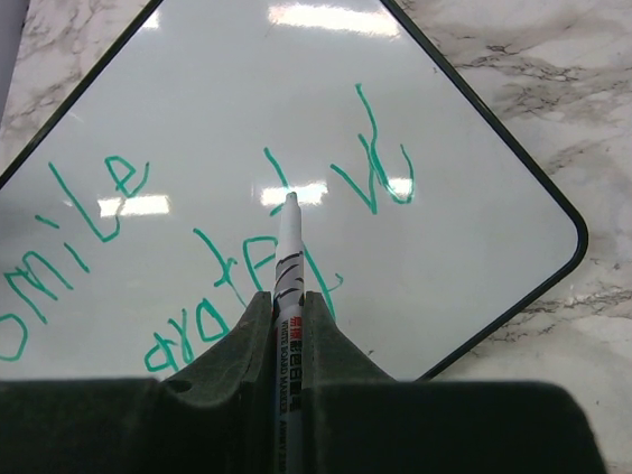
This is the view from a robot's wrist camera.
[INFO] the spot at (569, 10) depth: 0.325 m
[INFO] 3D dist the spot at (143, 466) to the spot at (509, 188): 0.270 m
[INFO] the spot at (29, 197) depth value: 0.300 m
[INFO] Euclidean distance the spot at (29, 197) to the spot at (622, 277): 0.399 m
[INFO] depth at the spot at (509, 188): 0.268 m
